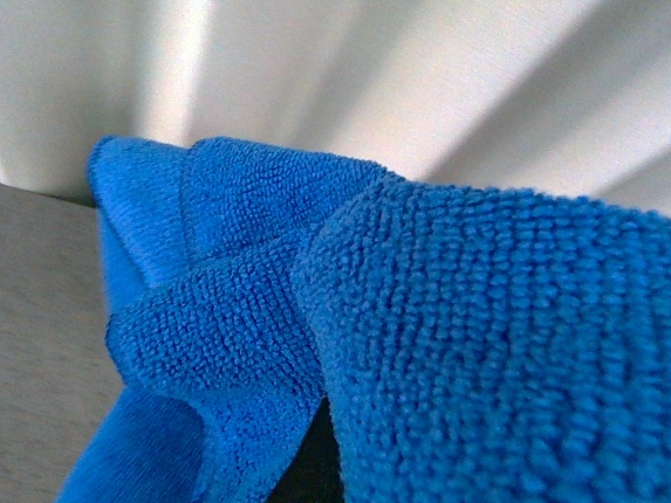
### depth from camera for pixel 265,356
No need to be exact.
approx. 9 centimeters

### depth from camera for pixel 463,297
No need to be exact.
approx. 6 centimeters

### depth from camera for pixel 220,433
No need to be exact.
approx. 11 centimeters

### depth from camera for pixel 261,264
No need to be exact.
approx. 9 centimeters

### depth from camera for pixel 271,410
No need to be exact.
approx. 10 centimeters

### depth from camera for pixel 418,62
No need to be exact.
approx. 32 centimeters

